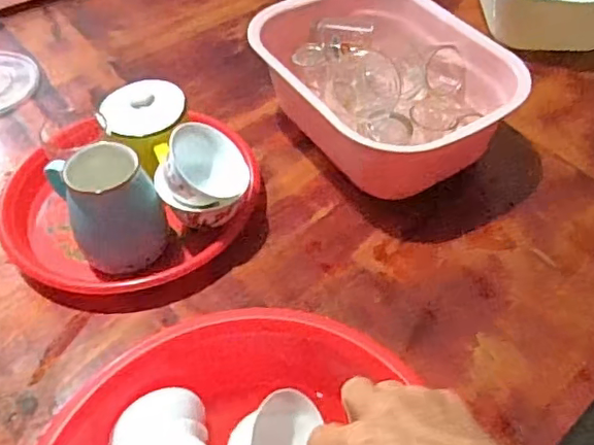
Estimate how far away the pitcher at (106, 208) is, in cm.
54.9
